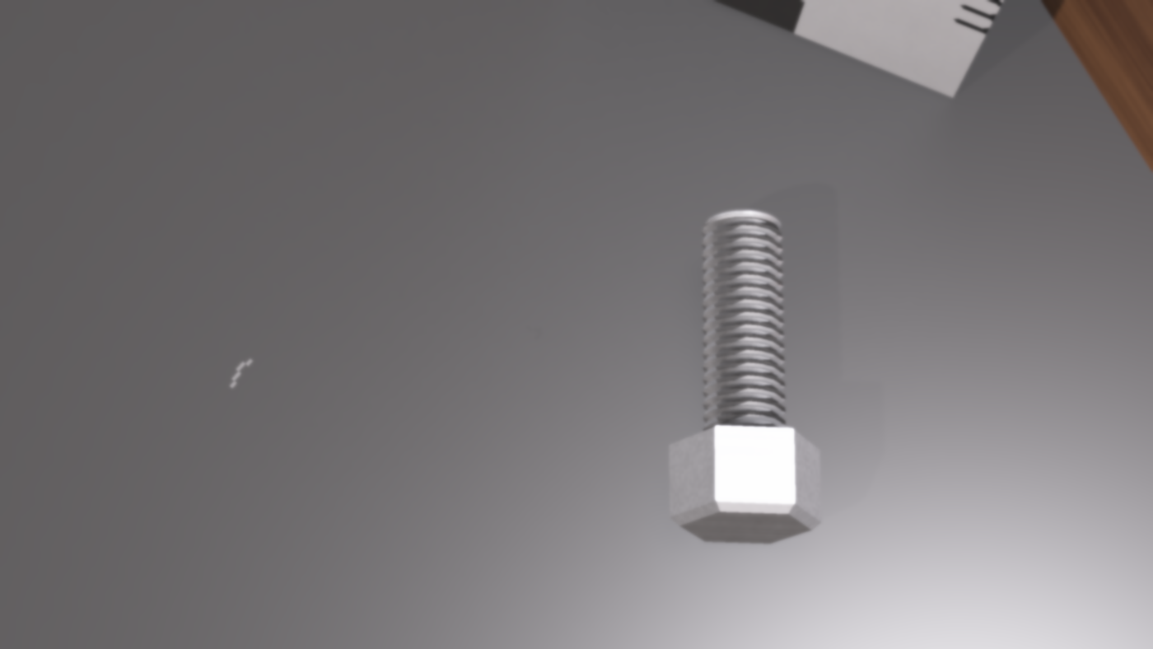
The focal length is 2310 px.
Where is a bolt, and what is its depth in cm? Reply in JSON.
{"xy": [743, 430], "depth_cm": 42.7}
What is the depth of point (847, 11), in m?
0.468
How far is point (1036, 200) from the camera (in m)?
0.476
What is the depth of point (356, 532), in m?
0.441
